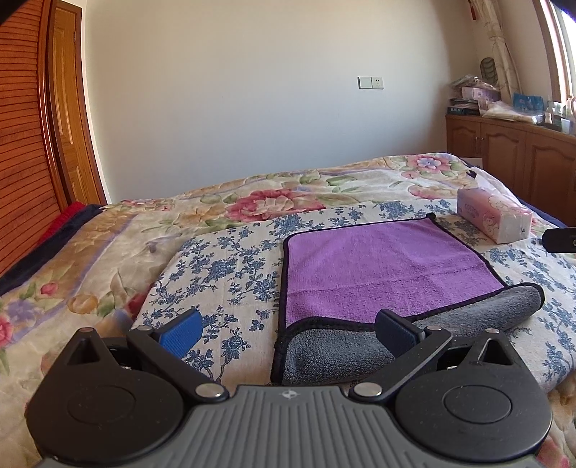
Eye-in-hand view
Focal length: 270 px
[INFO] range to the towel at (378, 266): 34.1 centimetres
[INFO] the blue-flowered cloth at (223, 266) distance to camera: 40.7 centimetres
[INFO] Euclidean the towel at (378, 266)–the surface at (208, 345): 23.1 centimetres
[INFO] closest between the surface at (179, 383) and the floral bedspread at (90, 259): The surface at (179, 383)
